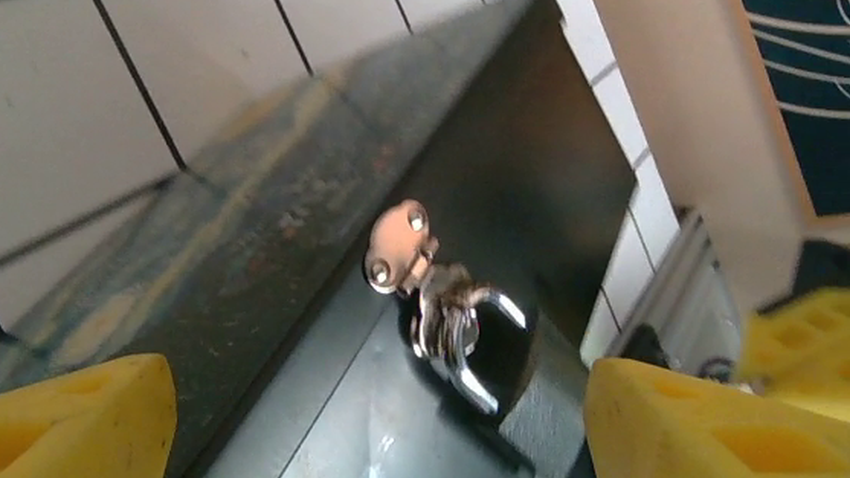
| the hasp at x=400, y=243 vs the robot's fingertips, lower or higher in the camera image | higher |
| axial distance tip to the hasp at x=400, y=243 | 4.1 cm |
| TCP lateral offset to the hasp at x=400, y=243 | right 0.5 cm |
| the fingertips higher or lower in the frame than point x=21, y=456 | higher |
